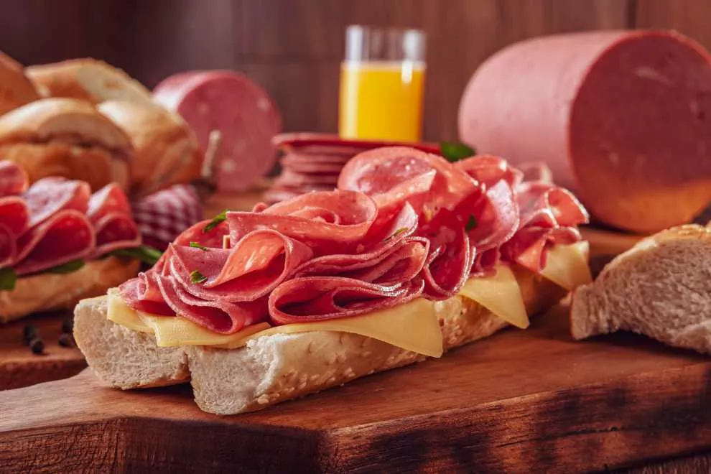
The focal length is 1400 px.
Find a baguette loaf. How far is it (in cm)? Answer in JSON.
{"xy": [275, 354], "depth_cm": 52.6}
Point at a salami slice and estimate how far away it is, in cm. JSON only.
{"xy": [335, 298], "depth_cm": 55.6}
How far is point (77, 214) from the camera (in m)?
0.713
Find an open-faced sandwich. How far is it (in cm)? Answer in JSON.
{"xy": [340, 280], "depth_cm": 54.1}
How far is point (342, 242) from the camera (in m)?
0.557
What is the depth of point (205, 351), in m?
0.536
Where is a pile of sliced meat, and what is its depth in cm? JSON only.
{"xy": [358, 244], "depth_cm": 56.5}
